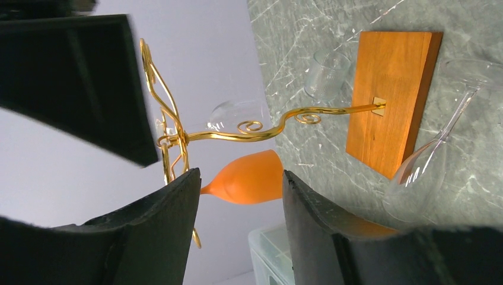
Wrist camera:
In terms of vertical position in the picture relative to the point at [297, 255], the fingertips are further up.
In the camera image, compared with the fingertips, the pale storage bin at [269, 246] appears lower.
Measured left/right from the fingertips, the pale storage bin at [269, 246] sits 1.5 in to the right.
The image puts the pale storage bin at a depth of 18.0 in.
